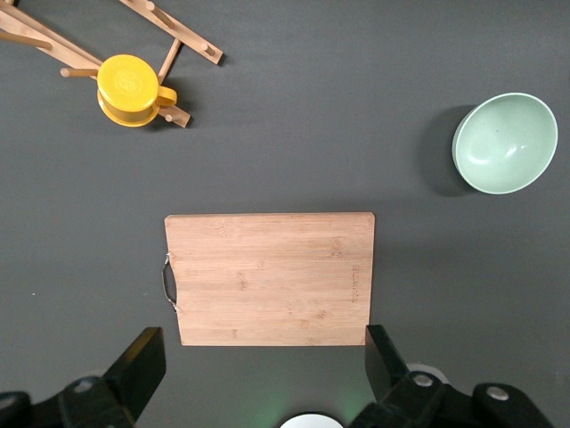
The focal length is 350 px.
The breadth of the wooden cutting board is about 12.8 inches.
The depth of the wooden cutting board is 22.6 inches.
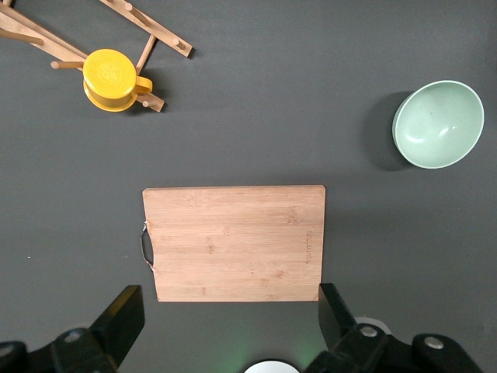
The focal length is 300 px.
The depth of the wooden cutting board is 22.6 inches.
